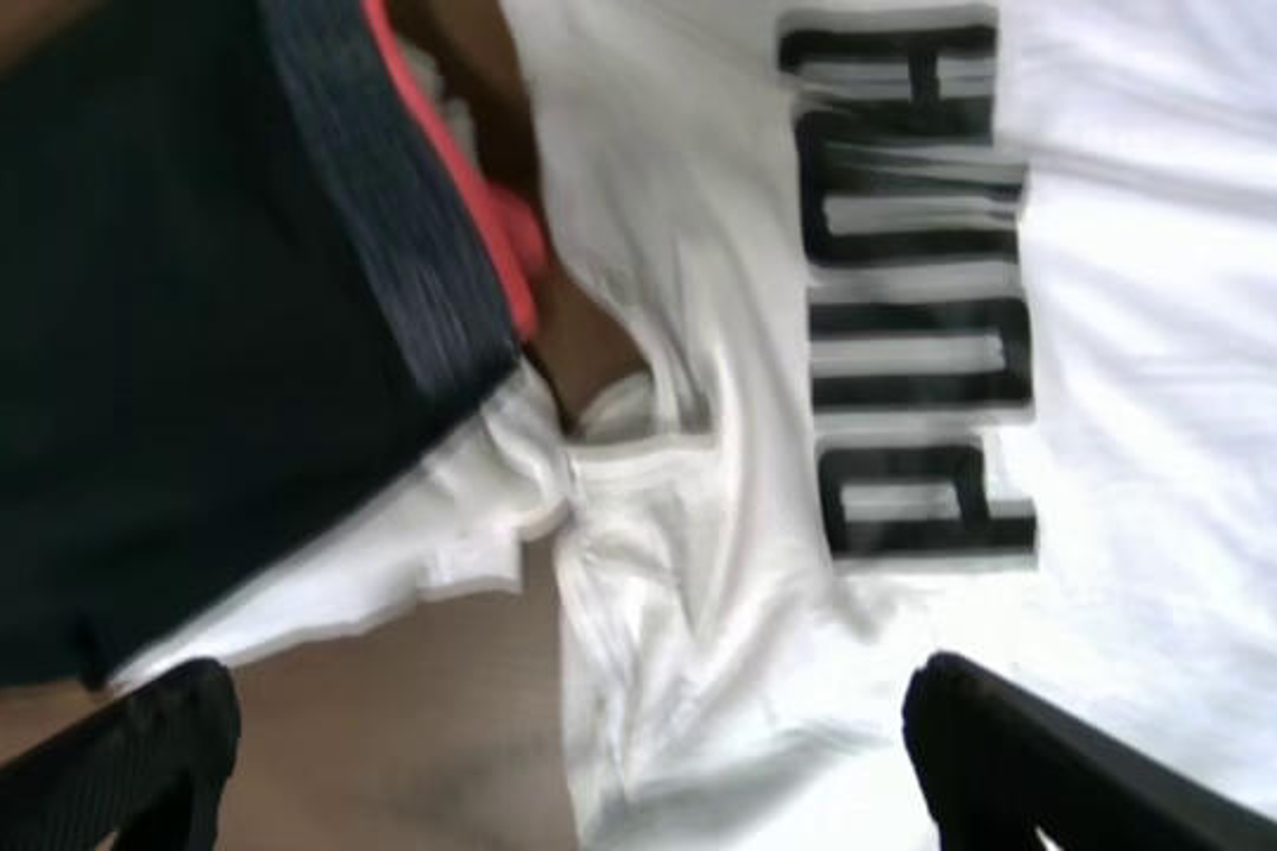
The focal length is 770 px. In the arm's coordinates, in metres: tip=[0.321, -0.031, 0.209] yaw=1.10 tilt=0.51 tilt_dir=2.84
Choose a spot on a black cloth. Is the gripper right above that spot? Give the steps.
Black cloth: at (124, 403)
Going straight down, the gripper lands at: (620, 534)
Gap right in the image ~ -0.141 m
Gap up in the image ~ 0.046 m
Image right, in the arm's axes = (cos(yaw), sin(yaw)) = (cos(1.10), sin(1.10)) = (0.454, 0.891)
Image up, in the arm's axes = (-sin(yaw), cos(yaw)) = (-0.891, 0.454)
Move = gap right * image right + gap up * image up = -0.141 * (0.454, 0.891) + 0.046 * (-0.891, 0.454) = (-0.105, -0.105) m
Target = tip + move = (0.321, -0.031) + (-0.105, -0.105) = (0.216, -0.136) m
Length of the move = sqrt((-0.105)**2 + (-0.105)**2) = 0.148 m
Lined up (within 0.02 m)? 0.148 >= 0.02, so no
